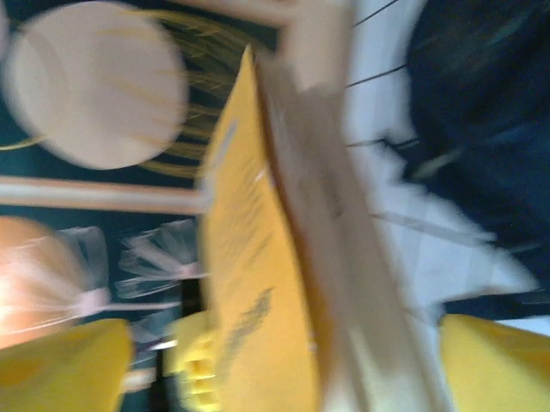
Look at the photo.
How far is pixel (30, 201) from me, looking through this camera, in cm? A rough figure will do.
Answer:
Somewhere near 53 cm.
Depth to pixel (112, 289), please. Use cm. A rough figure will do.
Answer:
59 cm.
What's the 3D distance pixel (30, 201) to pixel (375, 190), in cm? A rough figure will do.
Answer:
Just about 53 cm.
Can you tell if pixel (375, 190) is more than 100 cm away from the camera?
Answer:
No
